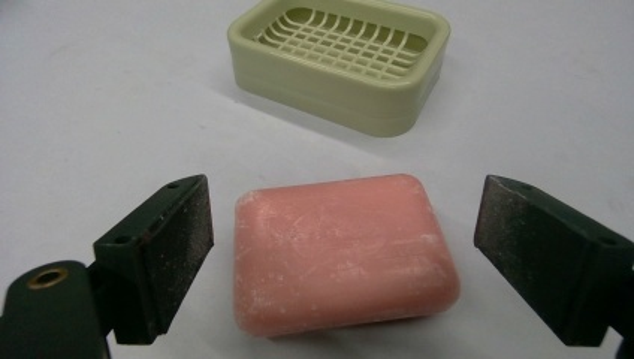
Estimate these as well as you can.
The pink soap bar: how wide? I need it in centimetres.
5.1 cm
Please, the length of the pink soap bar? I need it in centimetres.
7.2 cm
